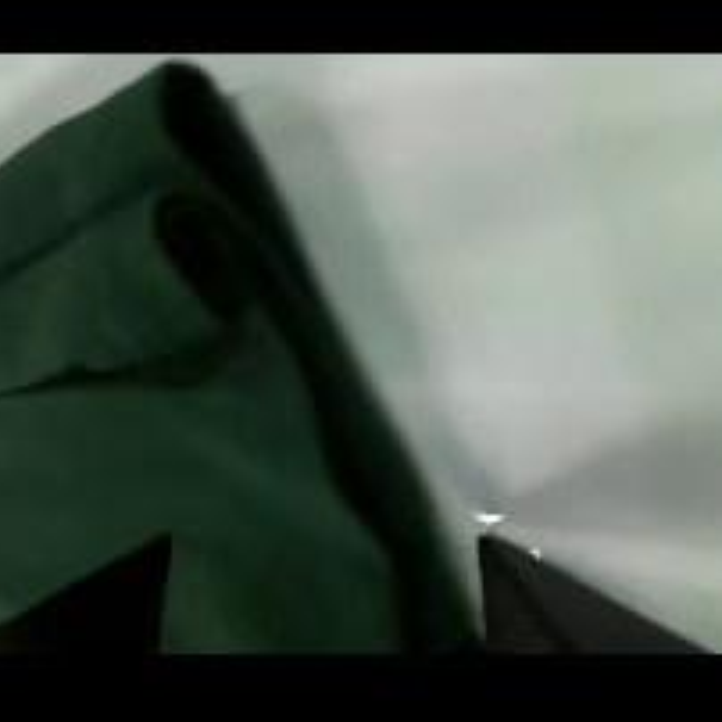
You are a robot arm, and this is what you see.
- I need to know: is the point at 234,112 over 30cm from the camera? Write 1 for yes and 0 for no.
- 0
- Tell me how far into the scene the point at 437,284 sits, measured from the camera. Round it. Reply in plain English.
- The depth is 15cm.
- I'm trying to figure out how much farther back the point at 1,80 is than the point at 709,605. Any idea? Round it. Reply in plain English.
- About 5cm.
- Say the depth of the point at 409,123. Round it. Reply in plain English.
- Looks like 14cm.
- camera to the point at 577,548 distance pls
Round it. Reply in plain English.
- It's about 16cm away.
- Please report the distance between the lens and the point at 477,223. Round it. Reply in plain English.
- It's roughly 14cm from the lens.
